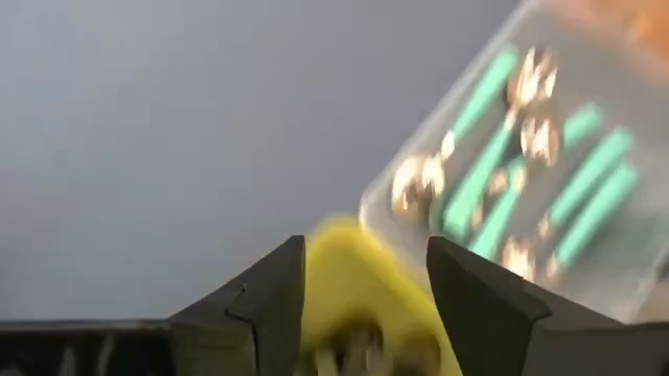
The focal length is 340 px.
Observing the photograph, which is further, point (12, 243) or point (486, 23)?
point (486, 23)

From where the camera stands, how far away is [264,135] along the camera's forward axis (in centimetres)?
29.6

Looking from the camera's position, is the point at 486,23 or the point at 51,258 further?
the point at 486,23

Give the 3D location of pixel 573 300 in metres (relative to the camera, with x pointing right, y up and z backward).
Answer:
(0.201, -0.093, -0.286)

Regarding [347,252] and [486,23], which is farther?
[486,23]

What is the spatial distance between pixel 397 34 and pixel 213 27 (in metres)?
0.171

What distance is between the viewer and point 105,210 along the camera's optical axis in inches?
11.02

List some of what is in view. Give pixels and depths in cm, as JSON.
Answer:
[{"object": "yellow tray", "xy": [350, 282], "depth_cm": 27.7}]

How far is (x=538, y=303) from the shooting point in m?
0.063

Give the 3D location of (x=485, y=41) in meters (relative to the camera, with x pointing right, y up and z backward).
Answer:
(0.141, 0.143, -0.319)

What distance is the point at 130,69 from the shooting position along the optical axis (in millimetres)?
299

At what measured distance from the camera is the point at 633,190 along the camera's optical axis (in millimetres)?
301

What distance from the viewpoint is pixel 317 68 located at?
0.308m

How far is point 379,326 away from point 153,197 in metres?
0.216

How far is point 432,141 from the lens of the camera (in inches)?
11.87

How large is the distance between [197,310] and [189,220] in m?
0.243

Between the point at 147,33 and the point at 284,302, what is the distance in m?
0.325

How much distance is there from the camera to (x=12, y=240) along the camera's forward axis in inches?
10.73
